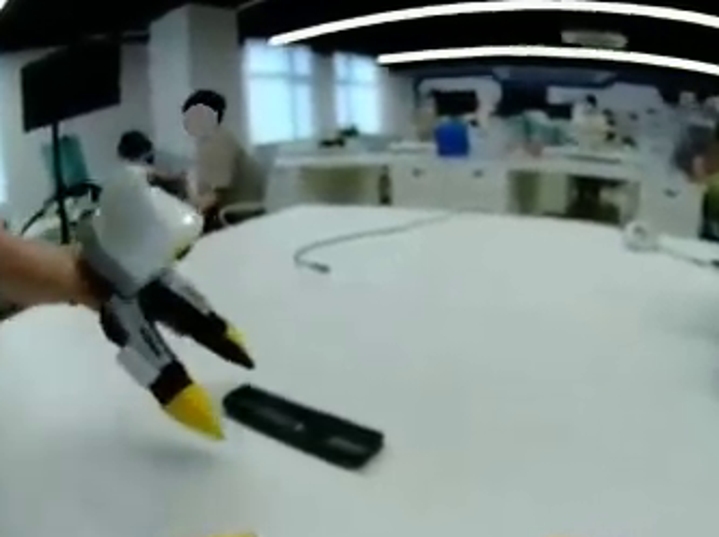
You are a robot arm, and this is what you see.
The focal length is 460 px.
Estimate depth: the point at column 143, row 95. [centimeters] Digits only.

380.2

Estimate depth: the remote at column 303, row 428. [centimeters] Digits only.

33.1

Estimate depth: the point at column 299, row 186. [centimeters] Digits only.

331.7

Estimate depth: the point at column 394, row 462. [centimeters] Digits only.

30.3

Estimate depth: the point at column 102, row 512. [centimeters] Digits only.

25.7

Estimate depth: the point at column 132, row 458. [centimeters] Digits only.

31.6

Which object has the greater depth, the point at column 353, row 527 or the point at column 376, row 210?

point at column 376, row 210

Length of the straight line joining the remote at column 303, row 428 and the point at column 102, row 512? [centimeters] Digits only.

17.0

